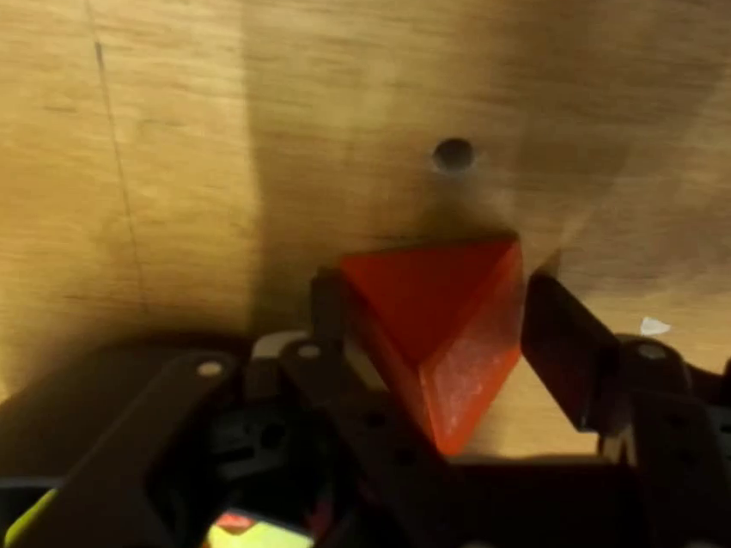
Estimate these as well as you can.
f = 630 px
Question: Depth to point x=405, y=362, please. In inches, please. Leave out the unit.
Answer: 5.5

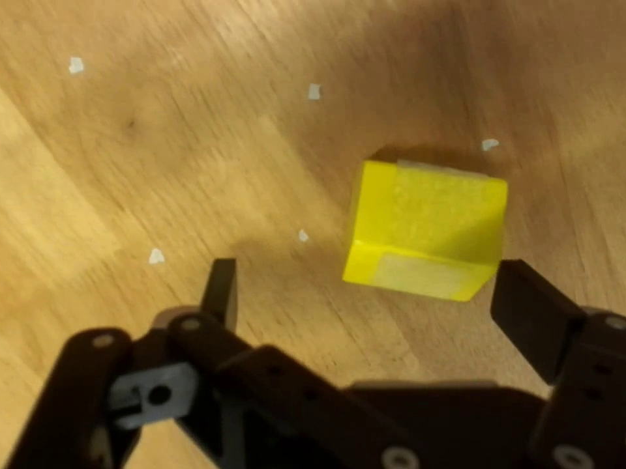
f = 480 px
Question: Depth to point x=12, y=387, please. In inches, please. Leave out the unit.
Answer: 8.4

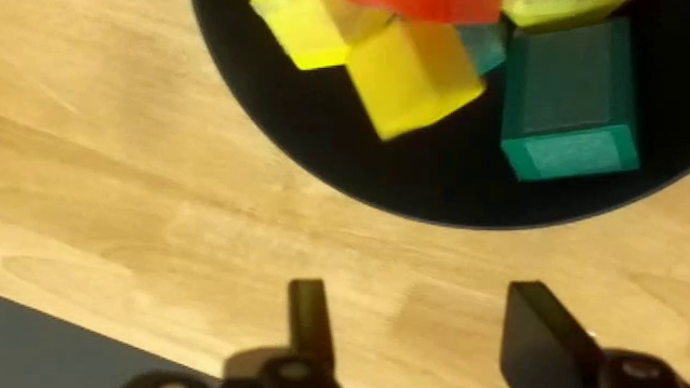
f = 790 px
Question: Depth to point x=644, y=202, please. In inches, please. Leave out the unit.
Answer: 13.1

